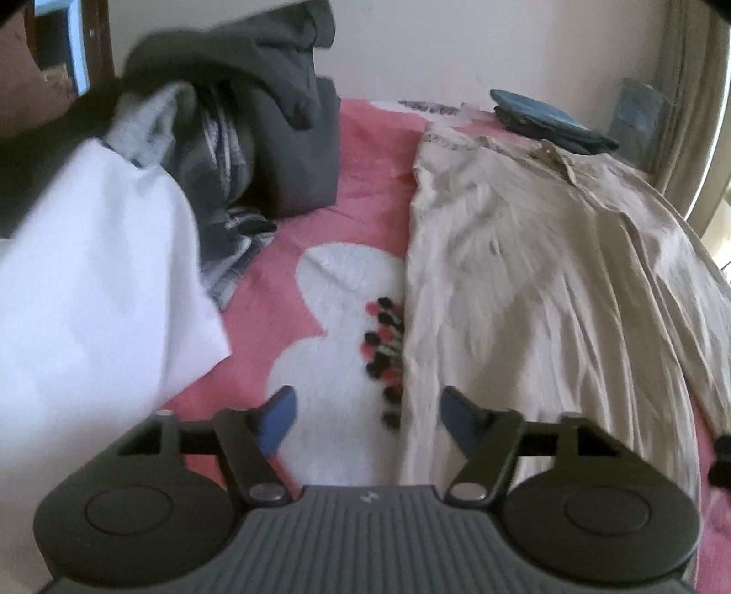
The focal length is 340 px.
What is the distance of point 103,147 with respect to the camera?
0.451 ft

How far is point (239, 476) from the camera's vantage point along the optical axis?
6.5 cm

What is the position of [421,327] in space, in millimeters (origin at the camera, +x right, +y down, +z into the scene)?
(30, 8, 214)

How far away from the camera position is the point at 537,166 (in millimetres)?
403

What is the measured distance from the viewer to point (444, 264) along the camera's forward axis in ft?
0.85

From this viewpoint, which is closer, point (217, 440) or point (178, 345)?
point (217, 440)

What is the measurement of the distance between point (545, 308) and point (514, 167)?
263mm

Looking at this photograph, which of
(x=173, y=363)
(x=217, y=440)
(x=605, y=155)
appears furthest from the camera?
(x=605, y=155)

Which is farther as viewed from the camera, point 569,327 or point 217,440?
point 569,327

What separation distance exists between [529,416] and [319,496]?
0.15m

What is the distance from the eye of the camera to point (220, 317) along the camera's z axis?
210mm

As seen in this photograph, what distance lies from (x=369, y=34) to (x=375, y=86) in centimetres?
25.4

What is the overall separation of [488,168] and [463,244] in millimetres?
177

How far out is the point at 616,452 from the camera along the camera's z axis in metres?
0.07

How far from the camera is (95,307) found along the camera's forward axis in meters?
0.12

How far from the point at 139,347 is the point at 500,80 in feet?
5.30

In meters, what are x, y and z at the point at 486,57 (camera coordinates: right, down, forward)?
(0.483, -1.101, 1.093)

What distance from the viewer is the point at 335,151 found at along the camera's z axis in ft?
1.00

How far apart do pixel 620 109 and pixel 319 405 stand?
175.7 centimetres

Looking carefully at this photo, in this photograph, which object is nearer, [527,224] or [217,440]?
[217,440]

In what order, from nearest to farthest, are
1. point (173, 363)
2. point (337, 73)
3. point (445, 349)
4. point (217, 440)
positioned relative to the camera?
point (217, 440) → point (173, 363) → point (445, 349) → point (337, 73)

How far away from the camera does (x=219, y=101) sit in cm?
18.7

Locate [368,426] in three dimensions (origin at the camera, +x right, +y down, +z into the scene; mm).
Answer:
(-3, 59, 173)
